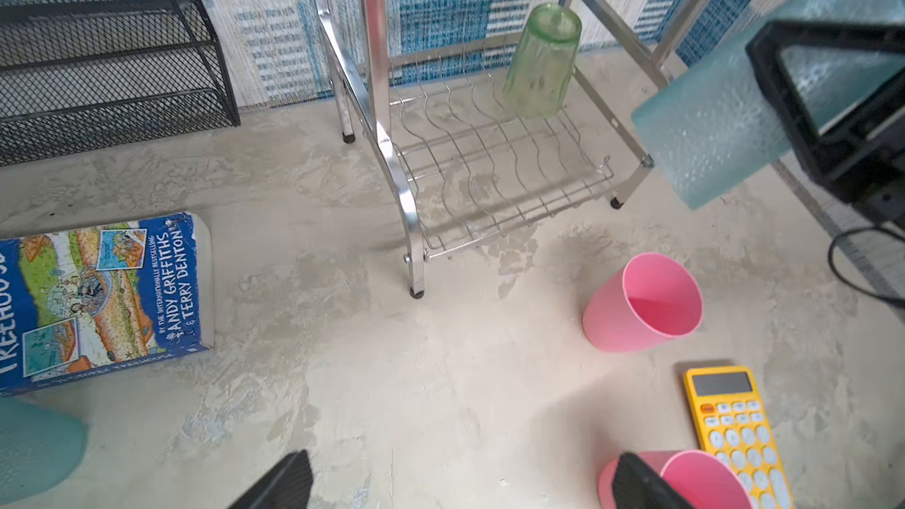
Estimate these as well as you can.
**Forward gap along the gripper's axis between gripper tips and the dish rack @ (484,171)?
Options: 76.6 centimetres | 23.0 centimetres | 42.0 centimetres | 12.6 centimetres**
42.0 centimetres

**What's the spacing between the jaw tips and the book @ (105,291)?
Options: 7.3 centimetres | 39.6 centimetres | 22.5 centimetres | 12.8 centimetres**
39.6 centimetres

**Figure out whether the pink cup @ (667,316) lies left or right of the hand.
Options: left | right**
right

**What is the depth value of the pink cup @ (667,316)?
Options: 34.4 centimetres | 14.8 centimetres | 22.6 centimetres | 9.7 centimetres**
34.4 centimetres

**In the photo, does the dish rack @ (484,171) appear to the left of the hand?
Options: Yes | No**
No

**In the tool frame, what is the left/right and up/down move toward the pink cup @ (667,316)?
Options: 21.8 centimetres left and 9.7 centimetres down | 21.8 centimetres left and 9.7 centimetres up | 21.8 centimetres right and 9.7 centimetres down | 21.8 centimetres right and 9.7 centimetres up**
21.8 centimetres right and 9.7 centimetres down

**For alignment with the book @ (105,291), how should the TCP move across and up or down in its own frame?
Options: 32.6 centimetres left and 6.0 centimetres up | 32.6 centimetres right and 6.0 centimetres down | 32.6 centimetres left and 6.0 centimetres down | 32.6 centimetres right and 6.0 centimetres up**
32.6 centimetres left and 6.0 centimetres down

